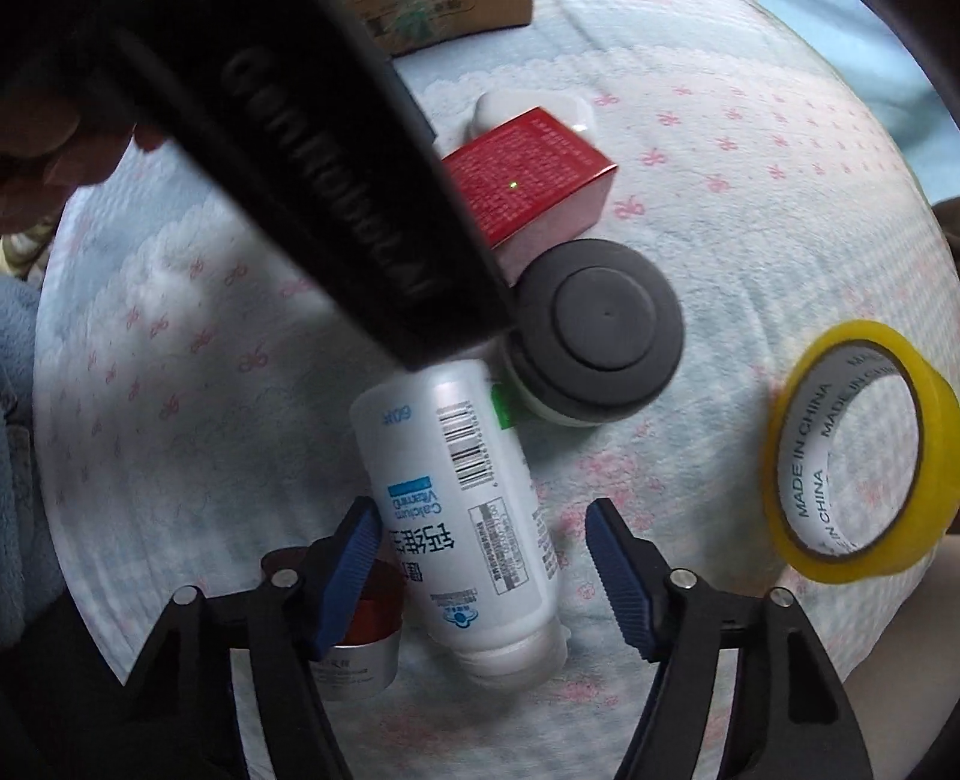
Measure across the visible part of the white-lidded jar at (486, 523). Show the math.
Actual span: about 4.2 cm
Edges: (397, 554), (538, 506)
Span in pixels = sqrt((538 - 397)^2 + (554 - 506)^2) = 149 px
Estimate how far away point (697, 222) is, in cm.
13.1
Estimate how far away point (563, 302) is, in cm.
9.1
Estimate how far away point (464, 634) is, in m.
0.089
